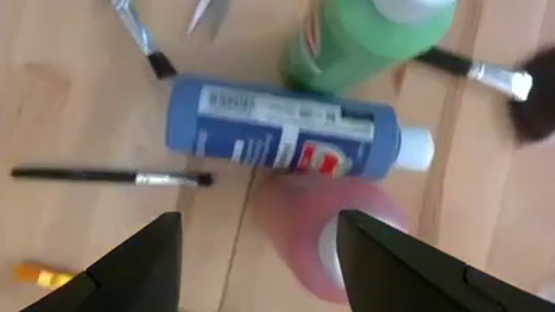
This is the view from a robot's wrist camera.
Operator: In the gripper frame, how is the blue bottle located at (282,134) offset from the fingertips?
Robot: 22 millimeters right / 22 millimeters down / 152 millimeters forward
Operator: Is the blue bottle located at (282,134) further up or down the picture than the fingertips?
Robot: Up
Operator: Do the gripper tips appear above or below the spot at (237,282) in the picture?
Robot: Above
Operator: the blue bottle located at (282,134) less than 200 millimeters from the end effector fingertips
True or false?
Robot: True
